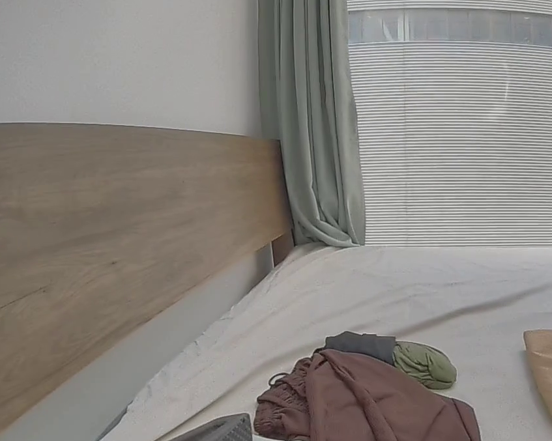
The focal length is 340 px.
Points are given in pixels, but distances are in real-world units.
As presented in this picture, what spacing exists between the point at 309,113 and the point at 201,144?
57.0 cm

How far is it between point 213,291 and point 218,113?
0.55 m

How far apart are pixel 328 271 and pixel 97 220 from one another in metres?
0.76

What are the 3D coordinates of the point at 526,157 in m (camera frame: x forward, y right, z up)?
(1.240, 1.106, 0.320)

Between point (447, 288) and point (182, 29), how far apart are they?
42.03 inches

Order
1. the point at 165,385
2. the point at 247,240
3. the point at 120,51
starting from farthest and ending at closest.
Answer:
the point at 247,240
the point at 120,51
the point at 165,385

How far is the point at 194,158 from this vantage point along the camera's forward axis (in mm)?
939

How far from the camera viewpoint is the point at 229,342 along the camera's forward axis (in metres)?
0.76

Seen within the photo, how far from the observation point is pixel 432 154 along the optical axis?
1406 mm

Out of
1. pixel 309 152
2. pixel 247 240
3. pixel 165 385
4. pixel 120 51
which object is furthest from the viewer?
pixel 309 152

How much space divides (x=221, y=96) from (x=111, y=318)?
775mm

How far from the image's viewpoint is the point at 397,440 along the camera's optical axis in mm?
358

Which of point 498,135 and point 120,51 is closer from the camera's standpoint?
point 120,51

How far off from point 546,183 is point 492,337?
3.578 ft

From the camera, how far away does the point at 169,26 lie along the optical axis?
87.6 cm

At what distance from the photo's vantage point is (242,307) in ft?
3.18

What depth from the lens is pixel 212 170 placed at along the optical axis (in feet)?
3.32

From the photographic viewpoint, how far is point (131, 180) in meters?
0.72

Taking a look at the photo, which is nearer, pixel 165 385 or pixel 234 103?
pixel 165 385

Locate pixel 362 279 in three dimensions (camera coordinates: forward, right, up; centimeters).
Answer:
(104.7, 27.0, -18.9)

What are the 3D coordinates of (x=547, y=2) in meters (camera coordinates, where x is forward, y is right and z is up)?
(1.086, 1.155, 1.092)

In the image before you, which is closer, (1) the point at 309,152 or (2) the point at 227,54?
(2) the point at 227,54

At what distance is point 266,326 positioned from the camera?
0.81 meters
